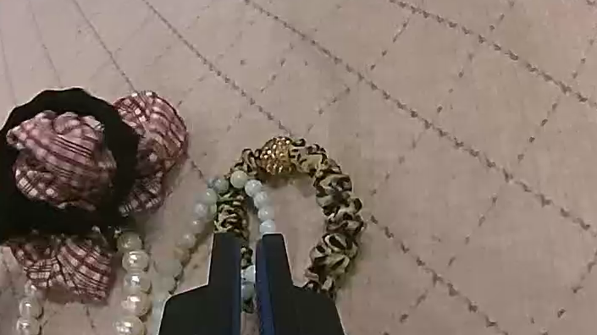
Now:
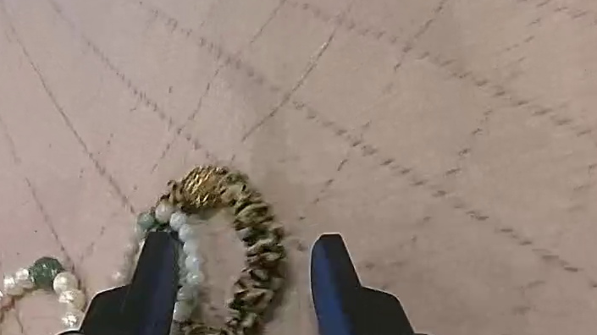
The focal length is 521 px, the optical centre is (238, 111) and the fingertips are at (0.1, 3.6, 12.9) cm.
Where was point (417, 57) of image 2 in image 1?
[488, 49]
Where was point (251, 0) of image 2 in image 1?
out of view
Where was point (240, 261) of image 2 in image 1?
[315, 228]
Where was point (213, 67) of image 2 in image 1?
[287, 43]
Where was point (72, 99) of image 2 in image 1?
[136, 65]
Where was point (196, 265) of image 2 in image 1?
[270, 230]
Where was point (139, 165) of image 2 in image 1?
[209, 132]
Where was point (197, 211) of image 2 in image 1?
[271, 180]
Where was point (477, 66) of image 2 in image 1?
[545, 62]
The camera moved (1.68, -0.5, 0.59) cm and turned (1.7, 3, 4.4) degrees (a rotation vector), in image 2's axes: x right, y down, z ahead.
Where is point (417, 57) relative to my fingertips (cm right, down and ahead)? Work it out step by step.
In image 1: (488, 49)
Lens distortion: too large to triangulate
Depth by eye ≈ 15.8 cm
Right of the camera ≈ 5.7 cm
Down from the camera ≈ -1.7 cm
Offset = (right, down, depth) - fingertips = (5.7, -1.7, 15.8) - (0.1, 3.6, 12.9) = (5.6, -5.3, 2.9) cm
Would closing now pinch that exact spot? no
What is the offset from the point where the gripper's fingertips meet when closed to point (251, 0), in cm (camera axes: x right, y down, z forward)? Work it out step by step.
In image 1: out of view, so can't triangulate
Depth by eye ≈ 22.3 cm
Right of the camera = (x - centre x) * depth / focal length = (251 - 238) * 22.3 / 521 = 0.6 cm
Down from the camera = (y - centre y) * depth / focal length = (0 - 111) * 22.3 / 521 = -4.8 cm
Offset = (right, down, depth) - fingertips = (0.6, -4.8, 22.3) - (0.1, 3.6, 12.9) = (0.5, -8.4, 9.4) cm
Would closing now pinch that exact spot? no
